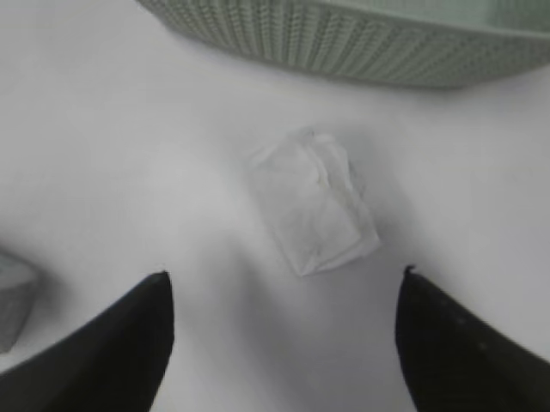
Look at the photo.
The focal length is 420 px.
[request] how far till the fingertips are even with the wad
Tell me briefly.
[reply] About 79 millimeters.
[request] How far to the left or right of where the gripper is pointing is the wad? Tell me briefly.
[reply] Close to 14 millimeters right.
